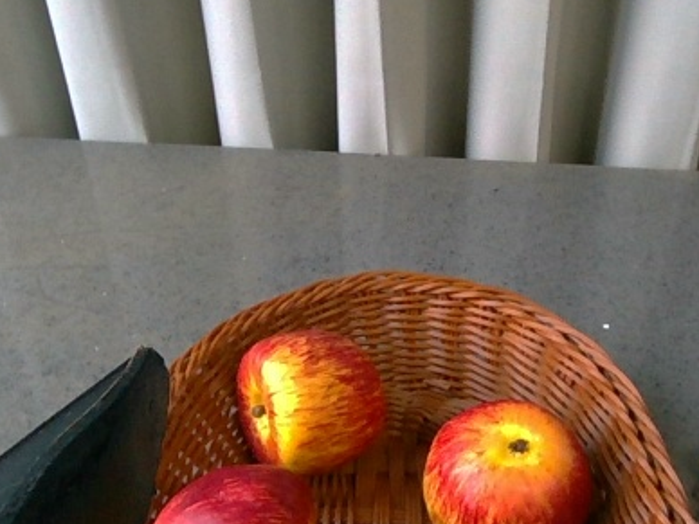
point (363, 198) depth estimate:
62.0cm
point (334, 380) distance from lens:
32.3cm
point (296, 67) camera distance:
67.4cm
depth reading for point (184, 433):
33.9cm
distance camera to point (694, 420):
40.5cm
point (139, 269) depth (from camera):
54.6cm
point (680, 236) distance from viewpoint:
55.9cm
